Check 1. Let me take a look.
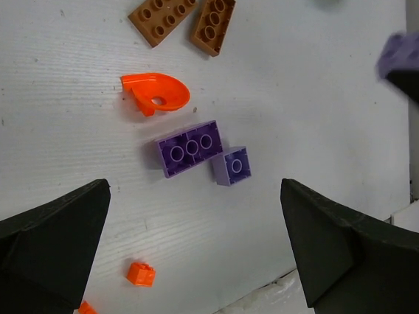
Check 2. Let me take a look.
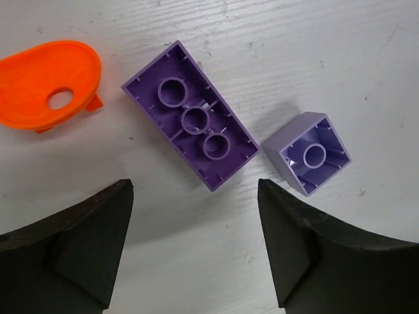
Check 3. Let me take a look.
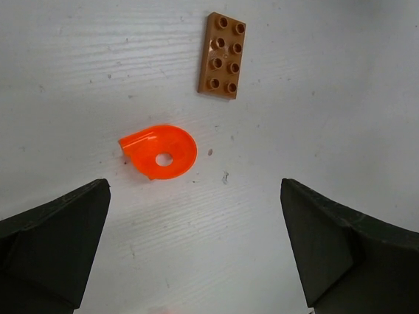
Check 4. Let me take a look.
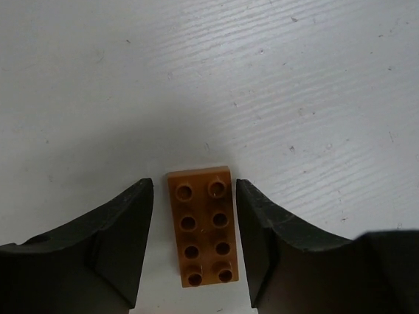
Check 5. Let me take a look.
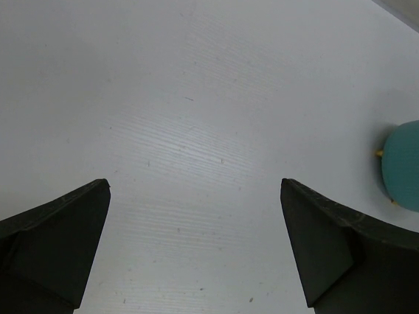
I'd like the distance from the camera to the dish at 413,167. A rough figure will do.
Roughly 0.40 meters
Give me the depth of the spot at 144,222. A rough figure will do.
Roughly 0.30 meters
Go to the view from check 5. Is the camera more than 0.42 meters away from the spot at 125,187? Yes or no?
No
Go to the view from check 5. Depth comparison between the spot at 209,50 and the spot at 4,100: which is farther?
The spot at 209,50
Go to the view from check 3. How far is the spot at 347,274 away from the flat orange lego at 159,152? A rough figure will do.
Roughly 0.16 meters
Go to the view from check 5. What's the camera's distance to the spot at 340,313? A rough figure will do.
Roughly 0.09 meters
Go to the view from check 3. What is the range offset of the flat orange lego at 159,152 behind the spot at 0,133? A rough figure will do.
Roughly 0.04 meters
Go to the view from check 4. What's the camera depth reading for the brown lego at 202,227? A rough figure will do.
Roughly 0.15 meters
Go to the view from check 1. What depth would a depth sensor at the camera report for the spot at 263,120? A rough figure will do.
Roughly 0.34 meters
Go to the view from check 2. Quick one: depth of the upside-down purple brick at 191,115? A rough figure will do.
Roughly 0.13 meters
